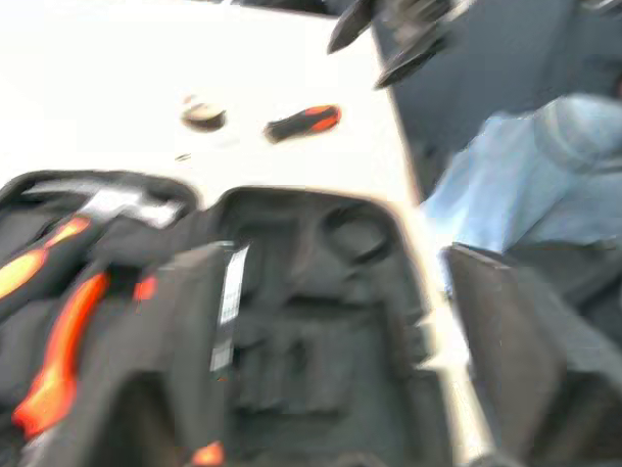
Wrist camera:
Estimate how far from the lens pixel (x=372, y=348) is. Report lengths in cm.
about 24.6 cm

Tell me the distance between the camera and pixel (x=561, y=130). Report lengths in cm.
about 73.7 cm

Depth-wise, which is further back, pixel (x=389, y=271) or pixel (x=52, y=338)?
pixel (x=389, y=271)

Can you tell how much farther the camera is from pixel (x=472, y=153) than from pixel (x=290, y=326) (cm)?
about 60.9 cm

How far does the camera sit from pixel (x=209, y=302) (cm)?
about 8.5 cm

